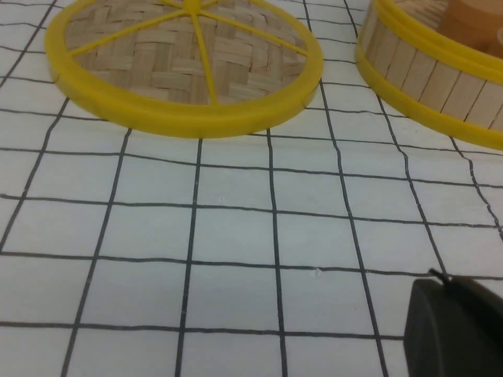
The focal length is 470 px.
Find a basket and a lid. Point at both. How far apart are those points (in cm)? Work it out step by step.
Basket: pixel (465, 99), depth ≈ 36.0 cm
Lid: pixel (182, 68), depth ≈ 35.5 cm
Gap in the image plane ≈ 21.5 cm
Depth gap = 36.0 - 35.5 = 0.5 cm
Total distance = sqrt(gap in the image plane^2 + depth gap^2) = sqrt(21.5^2 + 0.5^2) = 21.5 cm
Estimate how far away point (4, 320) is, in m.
0.225
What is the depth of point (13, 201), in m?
0.276
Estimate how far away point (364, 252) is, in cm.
28.6
